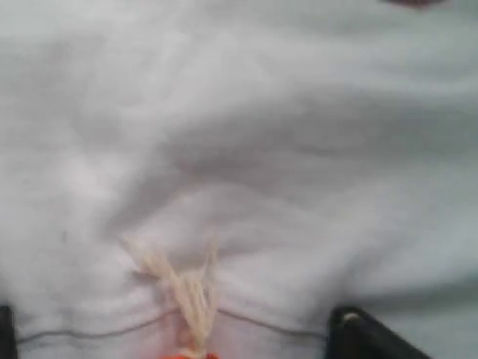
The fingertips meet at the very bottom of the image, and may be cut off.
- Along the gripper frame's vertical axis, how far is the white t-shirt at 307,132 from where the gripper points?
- 51 millimetres up
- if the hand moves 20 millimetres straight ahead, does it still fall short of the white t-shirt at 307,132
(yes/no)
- no
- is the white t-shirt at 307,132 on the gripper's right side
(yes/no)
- yes
